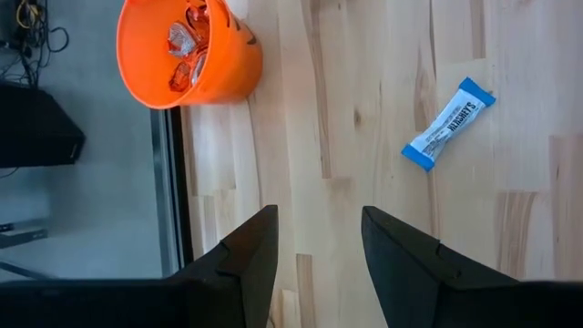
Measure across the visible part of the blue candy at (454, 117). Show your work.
Actual size ≈ 9.2 cm
Opposite edges: (415, 163), (481, 87)
Size in pixels = √((481 − 415)² + (163 − 87)²) = 101 px
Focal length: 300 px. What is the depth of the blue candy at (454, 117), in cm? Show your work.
Distance from the camera = focal length × actual size ÷ size in pixels = 300 × 9.2 ÷ 101 = 27.3 cm
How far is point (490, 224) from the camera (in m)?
0.29
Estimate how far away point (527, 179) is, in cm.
27.0
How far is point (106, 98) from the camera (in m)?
1.90
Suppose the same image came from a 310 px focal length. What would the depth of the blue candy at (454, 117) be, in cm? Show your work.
Distance from the camera = focal length × actual size ÷ size in pixels = 310 × 9.2 ÷ 101 = 28.2 cm
